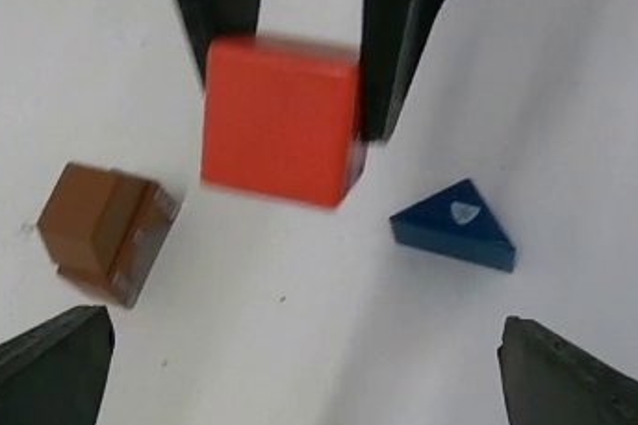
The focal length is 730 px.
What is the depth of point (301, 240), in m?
0.360
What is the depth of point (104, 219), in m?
0.324
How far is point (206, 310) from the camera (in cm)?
35.3
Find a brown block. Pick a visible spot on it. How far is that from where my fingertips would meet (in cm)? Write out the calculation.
Where the fingertips would meet: at (300, 333), depth ≈ 14.9 cm
Brown block: at (93, 203), depth ≈ 32.4 cm
Ahead = object depth - fingertip depth = 32.4 - 14.9 = 17.5 cm
Right of the fingertips ≈ -9.9 cm
Down from the fingertips ≈ -3.8 cm
Straight-line distance = √(ahead² + right² + down²) = √(17.5² + (-9.9)² + (-3.8)²) = 20.5 cm
